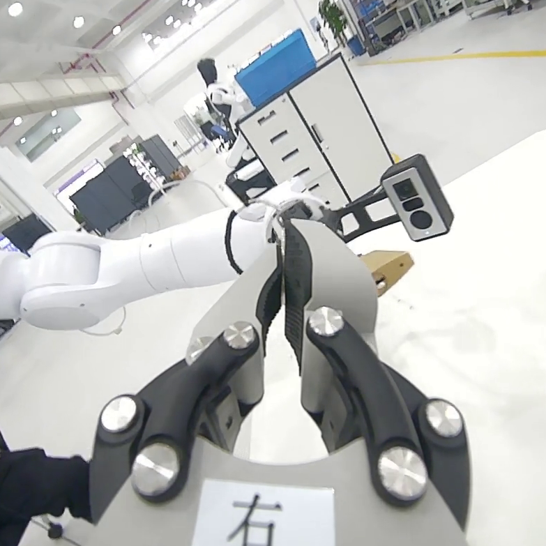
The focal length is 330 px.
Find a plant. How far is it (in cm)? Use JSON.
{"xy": [332, 19], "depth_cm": 568.6}
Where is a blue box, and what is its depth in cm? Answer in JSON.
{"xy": [274, 66], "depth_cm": 188.4}
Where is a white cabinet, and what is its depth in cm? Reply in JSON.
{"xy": [321, 129], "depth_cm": 199.6}
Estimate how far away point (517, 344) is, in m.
0.310
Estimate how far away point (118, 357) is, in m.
2.759
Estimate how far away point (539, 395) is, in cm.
26.8
